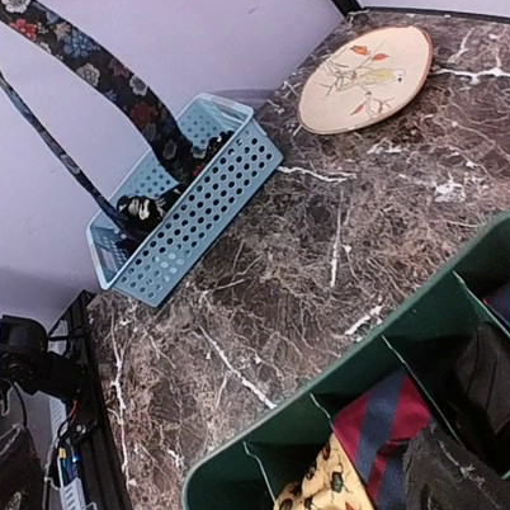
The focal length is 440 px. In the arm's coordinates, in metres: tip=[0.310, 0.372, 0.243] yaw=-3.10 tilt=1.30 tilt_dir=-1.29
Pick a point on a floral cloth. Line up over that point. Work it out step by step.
Floral cloth: pixel (327, 506)
Going straight down, the gripper lands at: (450, 505)
Gap right in the image ≈ -0.055 m
Gap up in the image ≈ 0.009 m
Image right, in the arm's axes = (cos(yaw), sin(yaw)) = (cos(-3.10), sin(-3.10)) = (-0.999, -0.042)
Image up, in the arm's axes = (-sin(yaw), cos(yaw)) = (0.042, -0.999)
Move = gap right · image right + gap up · image up = -0.055 · (-0.999, -0.042) + 0.009 · (0.042, -0.999) = (0.055, -0.007) m
New position = tip + move = (0.310, 0.372) + (0.055, -0.007) = (0.365, 0.365) m
Length of the move = √(0.055² + (-0.007)²) = 0.055 m
Lined up already (within 0.02 m)? 0.055 ≥ 0.02, so no
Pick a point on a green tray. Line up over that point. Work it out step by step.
Green tray: pixel (231, 490)
Going straight down, the gripper lands at: (450, 505)
Gap right in the image ≈ -0.152 m
Gap up in the image ≈ 0.038 m
Image right, in the arm's axes = (cos(yaw), sin(yaw)) = (cos(-3.10), sin(-3.10)) = (-0.999, -0.042)
Image up, in the arm's axes = (-sin(yaw), cos(yaw)) = (0.042, -0.999)
Move = gap right · image right + gap up · image up = -0.152 · (-0.999, -0.042) + 0.038 · (0.042, -0.999) = (0.153, -0.032) m
New position = tip + move = (0.310, 0.372) + (0.153, -0.032) = (0.463, 0.340) m
Length of the move = √(0.153² + (-0.032)²) = 0.156 m
Lined up already (within 0.02 m)? 0.156 ≥ 0.02, so no
